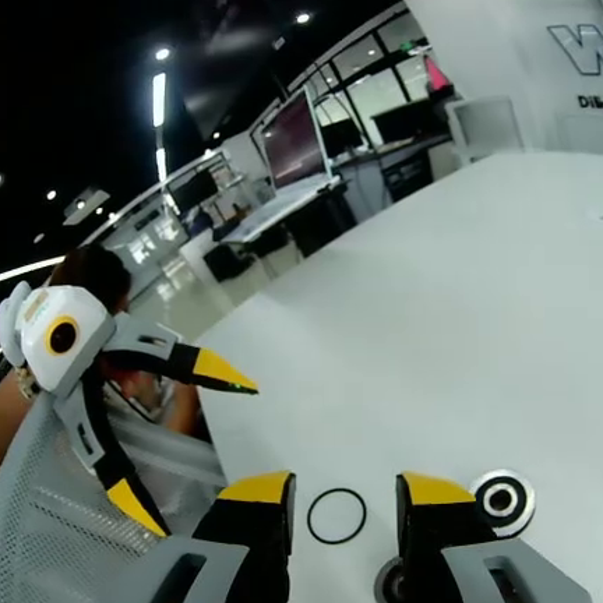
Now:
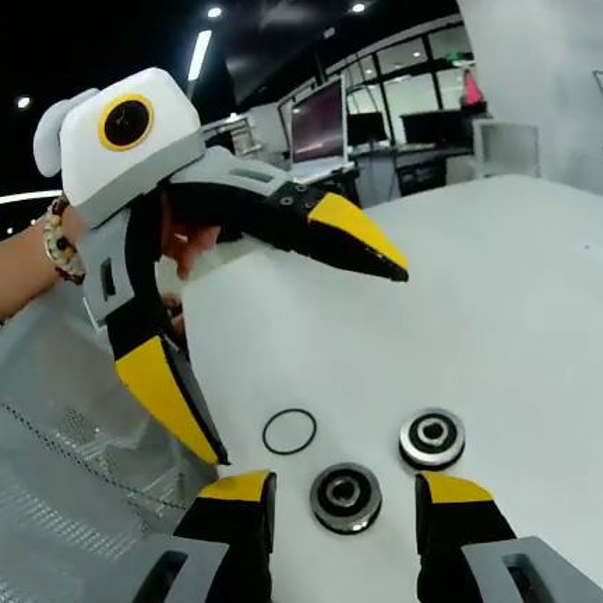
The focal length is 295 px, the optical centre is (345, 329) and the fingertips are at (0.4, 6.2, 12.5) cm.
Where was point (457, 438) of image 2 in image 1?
[527, 504]
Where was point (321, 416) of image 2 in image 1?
[370, 496]
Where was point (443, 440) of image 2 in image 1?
[512, 508]
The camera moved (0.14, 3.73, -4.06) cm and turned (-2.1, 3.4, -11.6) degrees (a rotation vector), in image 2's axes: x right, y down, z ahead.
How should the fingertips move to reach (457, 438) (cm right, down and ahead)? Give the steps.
In image 1: (527, 504)
Lens distortion: too large to triangulate
Depth by eye ≈ 16.4 cm
Right of the camera ≈ 6.9 cm
Down from the camera ≈ 6.7 cm
Offset = (right, down, depth) − fingertips = (6.9, 6.7, 16.4) − (0.4, 6.2, 12.5) = (6.5, 0.5, 3.9) cm
Between the fingers? no
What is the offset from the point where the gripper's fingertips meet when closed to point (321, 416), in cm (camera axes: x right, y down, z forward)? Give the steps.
In image 1: (370, 496)
Lens distortion: too large to triangulate
Depth by eye ≈ 22.3 cm
Right of the camera ≈ -1.9 cm
Down from the camera ≈ 6.8 cm
Offset = (right, down, depth) − fingertips = (-1.9, 6.8, 22.3) − (0.4, 6.2, 12.5) = (-2.3, 0.6, 9.8) cm
Between the fingers? no
